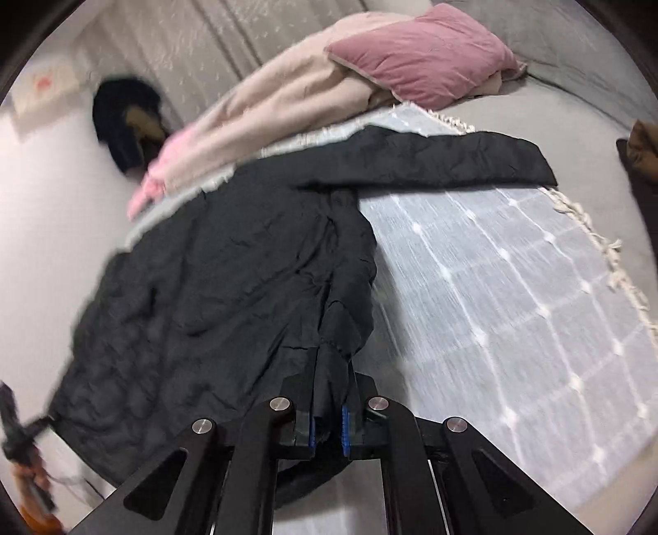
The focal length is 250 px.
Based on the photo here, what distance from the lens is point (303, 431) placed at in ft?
0.219

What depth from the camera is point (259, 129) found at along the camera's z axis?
61.9 centimetres

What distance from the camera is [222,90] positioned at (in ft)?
5.065

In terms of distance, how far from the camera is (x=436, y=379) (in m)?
0.180

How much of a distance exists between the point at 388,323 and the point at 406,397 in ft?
0.229

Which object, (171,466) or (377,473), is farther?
(377,473)

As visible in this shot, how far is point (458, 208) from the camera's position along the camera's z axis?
27.4 centimetres

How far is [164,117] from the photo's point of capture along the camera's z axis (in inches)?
59.98

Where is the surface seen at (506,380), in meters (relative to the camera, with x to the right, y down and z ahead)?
(0.140, 0.074, 0.154)

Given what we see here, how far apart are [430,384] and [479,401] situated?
44mm

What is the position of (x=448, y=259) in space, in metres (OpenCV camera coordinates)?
(0.122, -0.028, 0.238)

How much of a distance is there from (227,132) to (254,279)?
682 mm

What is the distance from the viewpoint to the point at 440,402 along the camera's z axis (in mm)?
168

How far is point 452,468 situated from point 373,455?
25 millimetres

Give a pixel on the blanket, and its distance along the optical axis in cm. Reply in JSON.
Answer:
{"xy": [514, 309], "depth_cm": 18.2}

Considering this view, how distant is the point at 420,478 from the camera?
4.4 centimetres

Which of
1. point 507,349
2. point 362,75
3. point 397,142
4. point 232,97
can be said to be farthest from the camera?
point 232,97

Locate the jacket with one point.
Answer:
(206, 296)

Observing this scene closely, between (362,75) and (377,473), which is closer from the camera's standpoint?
(377,473)
